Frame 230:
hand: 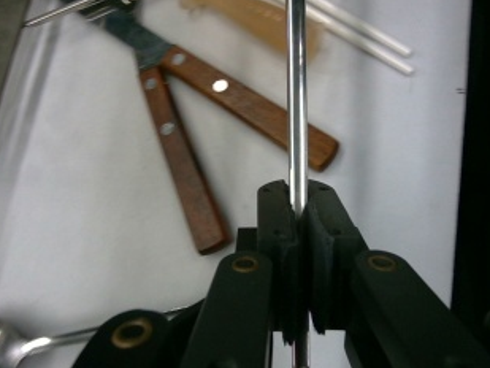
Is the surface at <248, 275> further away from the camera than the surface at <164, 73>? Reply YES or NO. NO
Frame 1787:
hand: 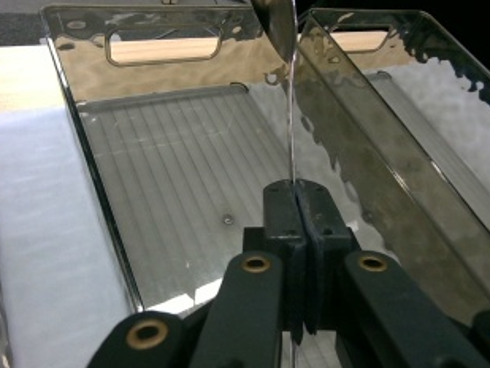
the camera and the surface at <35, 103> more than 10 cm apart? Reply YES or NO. YES
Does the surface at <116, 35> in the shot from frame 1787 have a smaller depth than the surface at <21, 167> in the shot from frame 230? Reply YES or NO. NO
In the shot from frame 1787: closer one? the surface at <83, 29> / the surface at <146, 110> surface at <83, 29>
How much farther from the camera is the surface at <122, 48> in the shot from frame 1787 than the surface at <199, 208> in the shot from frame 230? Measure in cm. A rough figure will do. 9
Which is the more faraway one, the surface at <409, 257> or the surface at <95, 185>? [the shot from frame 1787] surface at <409, 257>
